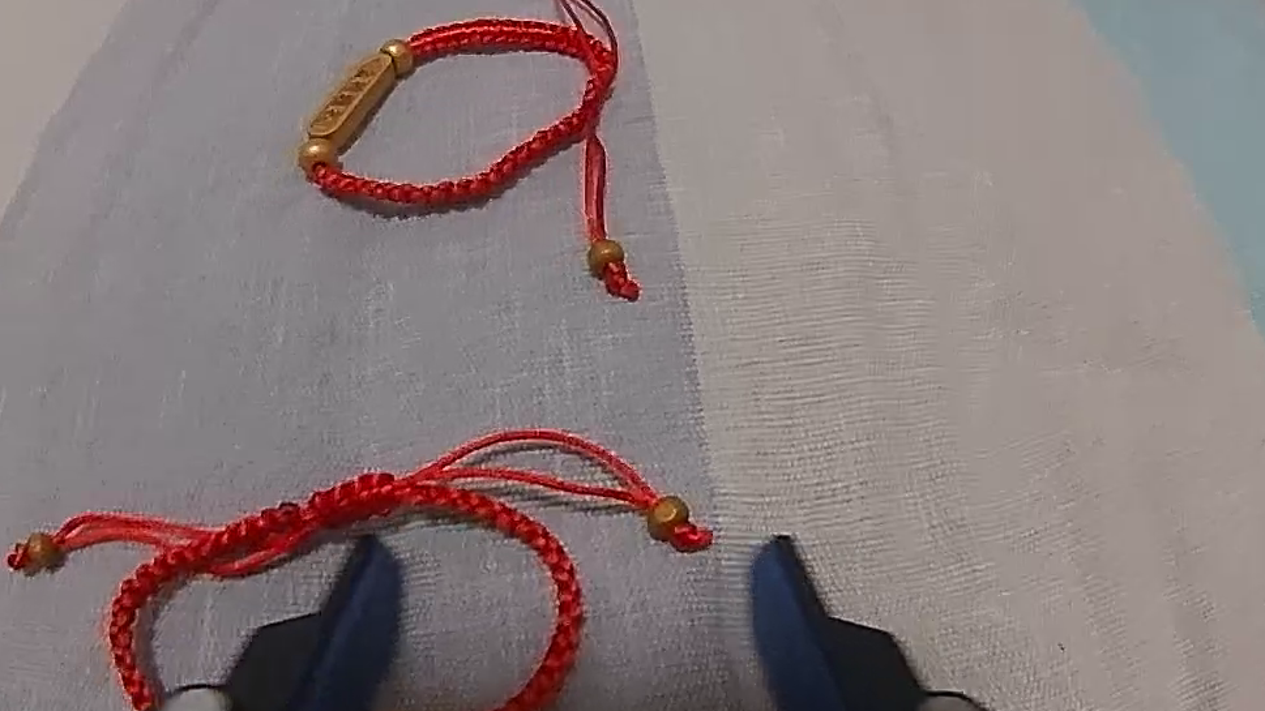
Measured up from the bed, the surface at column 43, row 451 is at 0.0 cm.
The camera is 11.3 cm above the bed.
